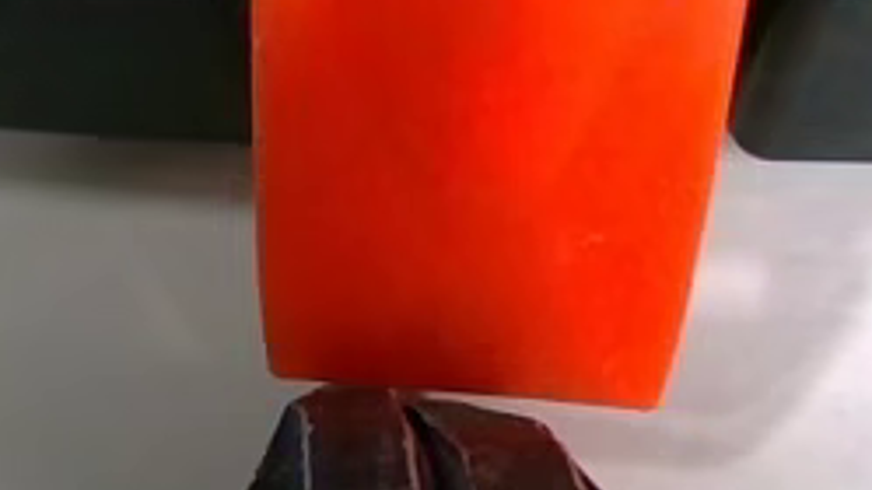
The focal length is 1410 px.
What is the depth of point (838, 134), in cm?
9.6
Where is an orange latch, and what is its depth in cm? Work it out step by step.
Location: (488, 99)
Edges: (252, 76), (725, 95)
Size in pixels = sqrt((725 - 252)^2 + (95 - 76)^2) = 473 px
Physical size: about 2.7 cm
Depth = focal length * physical size / size in pixels = 1410 * 2.7 / 473 = 8.0 cm
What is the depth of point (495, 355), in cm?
9.6
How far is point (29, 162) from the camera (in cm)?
12.1
